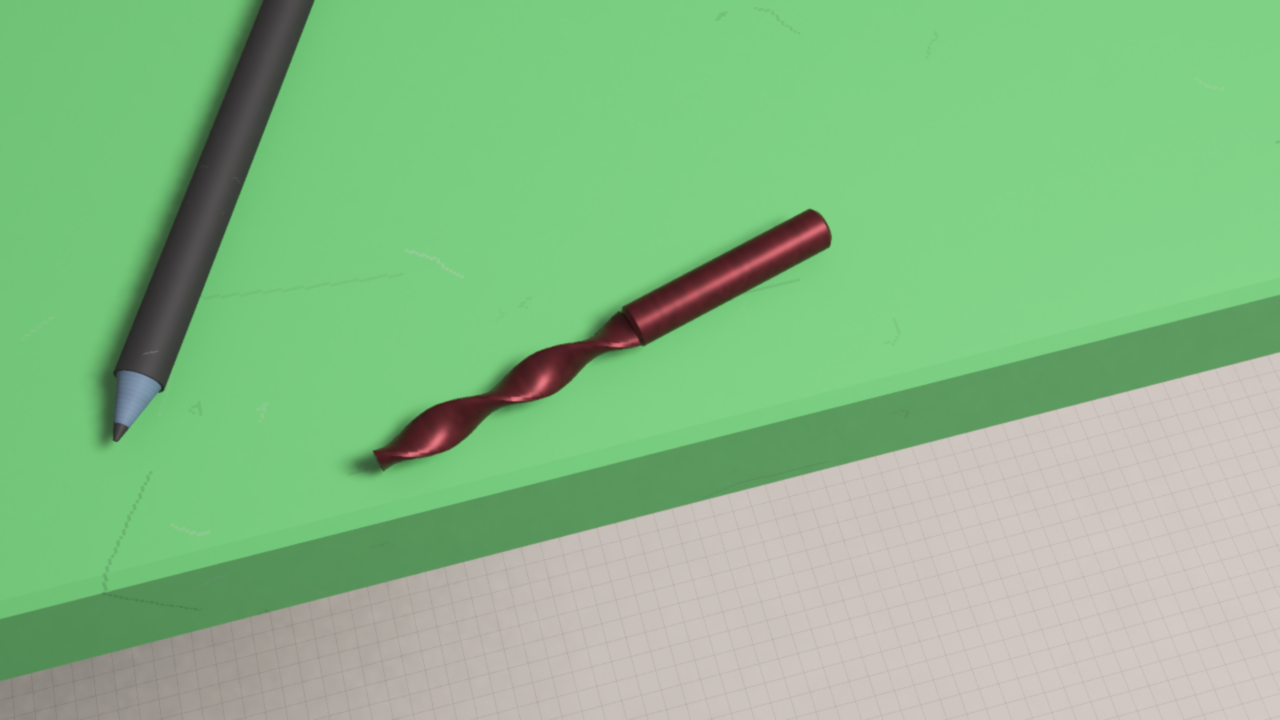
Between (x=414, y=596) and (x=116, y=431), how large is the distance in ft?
2.725

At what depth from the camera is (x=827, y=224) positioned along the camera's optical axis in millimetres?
249

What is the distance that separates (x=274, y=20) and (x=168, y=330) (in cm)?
5.8

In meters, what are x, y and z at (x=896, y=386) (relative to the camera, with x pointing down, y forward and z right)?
(0.004, 0.245, 0.039)

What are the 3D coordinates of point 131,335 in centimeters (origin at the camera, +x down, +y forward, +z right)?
(-0.4, 24.2, -7.7)

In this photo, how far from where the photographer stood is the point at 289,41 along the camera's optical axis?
0.267 m

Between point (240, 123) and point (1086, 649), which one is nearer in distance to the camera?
point (240, 123)

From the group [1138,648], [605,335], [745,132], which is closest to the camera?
[605,335]

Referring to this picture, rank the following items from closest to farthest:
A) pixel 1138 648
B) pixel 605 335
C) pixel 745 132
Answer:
pixel 605 335 < pixel 745 132 < pixel 1138 648

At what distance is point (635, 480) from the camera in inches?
9.82

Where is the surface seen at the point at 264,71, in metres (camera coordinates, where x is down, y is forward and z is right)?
(-0.047, 0.262, -0.062)

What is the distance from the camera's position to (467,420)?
238 millimetres

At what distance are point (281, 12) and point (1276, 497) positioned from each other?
0.950 metres

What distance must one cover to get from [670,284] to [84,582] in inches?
3.82

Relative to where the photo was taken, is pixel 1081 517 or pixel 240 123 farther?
pixel 1081 517

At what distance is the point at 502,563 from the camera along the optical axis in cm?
106.1

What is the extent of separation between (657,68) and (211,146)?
0.074 meters

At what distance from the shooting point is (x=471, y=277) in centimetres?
25.3

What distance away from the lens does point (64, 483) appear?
239mm

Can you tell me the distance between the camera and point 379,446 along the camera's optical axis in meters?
0.241

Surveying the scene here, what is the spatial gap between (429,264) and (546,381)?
0.030 metres

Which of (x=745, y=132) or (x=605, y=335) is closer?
(x=605, y=335)

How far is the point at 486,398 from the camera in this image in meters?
0.236
